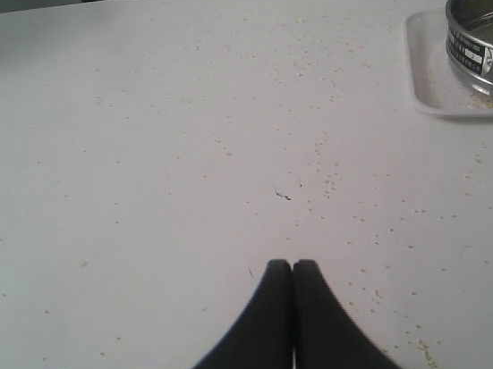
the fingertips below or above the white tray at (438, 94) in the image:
Below
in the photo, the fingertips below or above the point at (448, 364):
Above
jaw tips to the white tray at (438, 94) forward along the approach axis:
30 centimetres
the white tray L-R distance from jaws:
Right 14 centimetres
